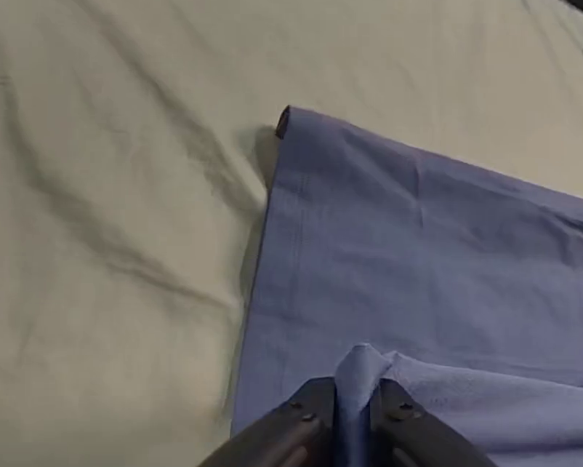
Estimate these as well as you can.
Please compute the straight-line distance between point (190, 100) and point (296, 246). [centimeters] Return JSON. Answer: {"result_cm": 12.4}
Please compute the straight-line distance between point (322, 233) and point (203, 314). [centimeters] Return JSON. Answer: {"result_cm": 7.6}
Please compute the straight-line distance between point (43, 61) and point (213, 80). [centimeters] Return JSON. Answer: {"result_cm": 13.0}
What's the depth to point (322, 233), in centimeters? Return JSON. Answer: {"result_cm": 22.2}
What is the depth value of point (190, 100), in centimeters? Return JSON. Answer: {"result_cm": 25.9}
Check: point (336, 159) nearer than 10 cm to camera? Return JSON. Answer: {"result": false}
